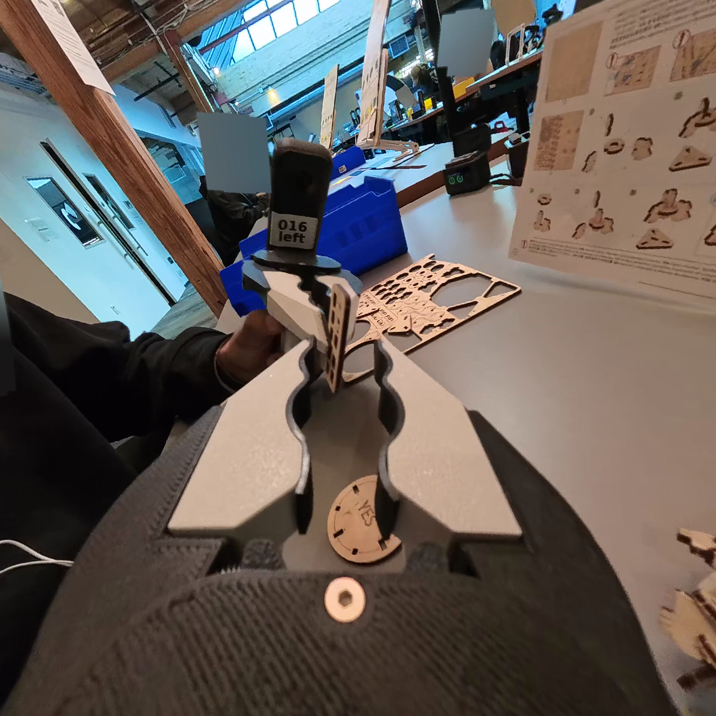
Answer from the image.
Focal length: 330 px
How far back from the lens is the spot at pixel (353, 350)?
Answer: 14.0 inches
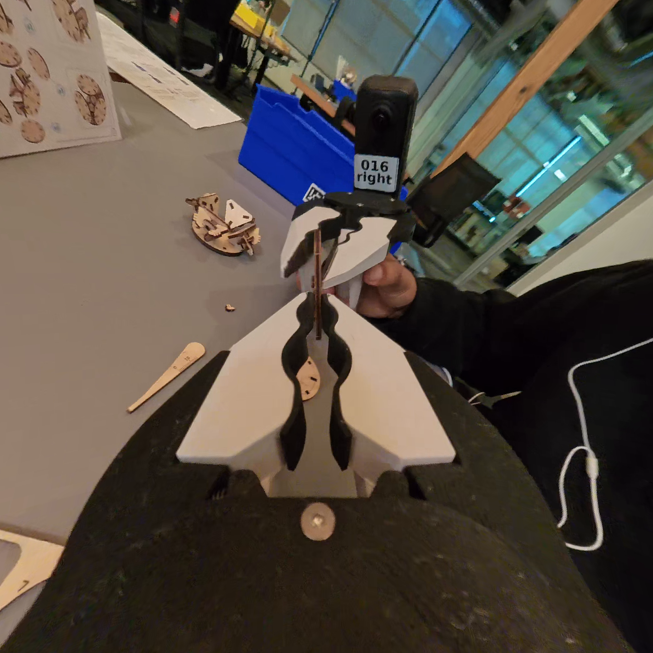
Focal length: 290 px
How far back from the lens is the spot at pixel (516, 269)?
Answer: 169.5 inches
